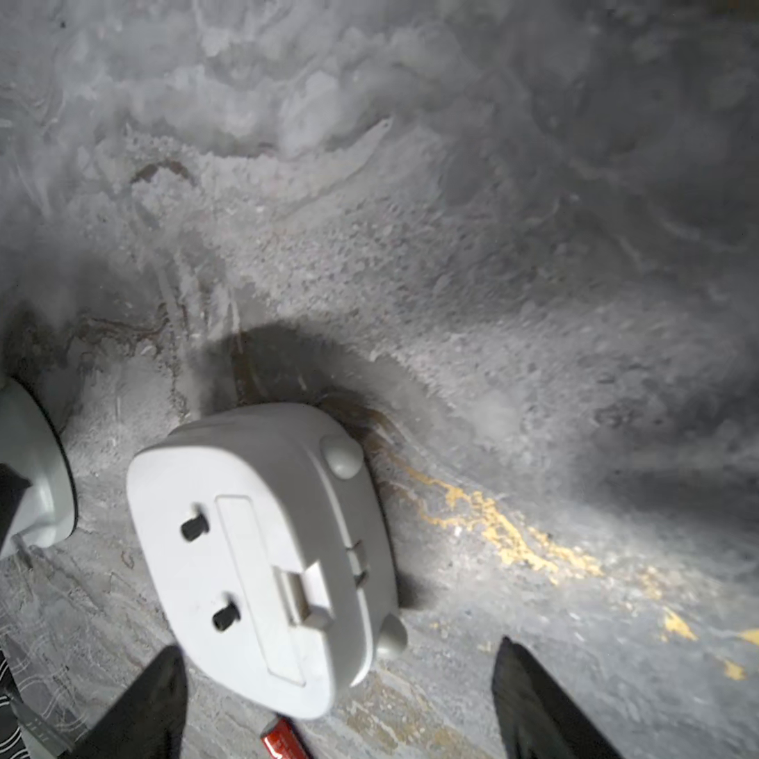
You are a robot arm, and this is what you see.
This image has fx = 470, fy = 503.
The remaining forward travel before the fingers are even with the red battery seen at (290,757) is 6.4cm.
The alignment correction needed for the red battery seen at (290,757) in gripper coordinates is 2.7cm left and 14.5cm down.
